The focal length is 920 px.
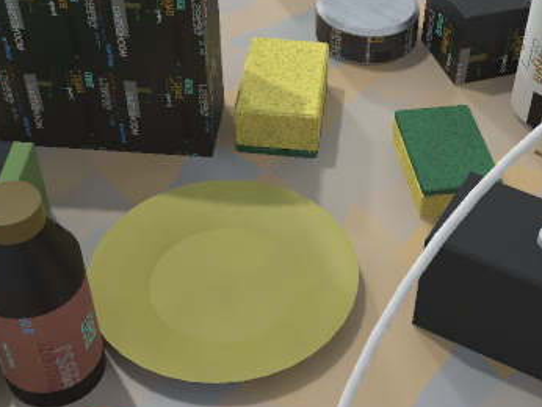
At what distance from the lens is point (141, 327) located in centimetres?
54.7

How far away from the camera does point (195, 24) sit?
591 millimetres

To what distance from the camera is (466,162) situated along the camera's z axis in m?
0.623

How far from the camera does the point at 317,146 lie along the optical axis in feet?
2.167

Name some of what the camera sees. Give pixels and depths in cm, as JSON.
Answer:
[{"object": "can", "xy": [367, 21], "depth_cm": 73.2}]

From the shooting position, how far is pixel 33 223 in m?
0.447

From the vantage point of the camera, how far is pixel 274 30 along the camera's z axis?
30.84 inches

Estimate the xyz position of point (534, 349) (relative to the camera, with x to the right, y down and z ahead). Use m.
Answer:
(0.150, 0.083, 0.510)

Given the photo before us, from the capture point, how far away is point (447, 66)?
73.4 centimetres

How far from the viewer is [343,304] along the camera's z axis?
1.813ft
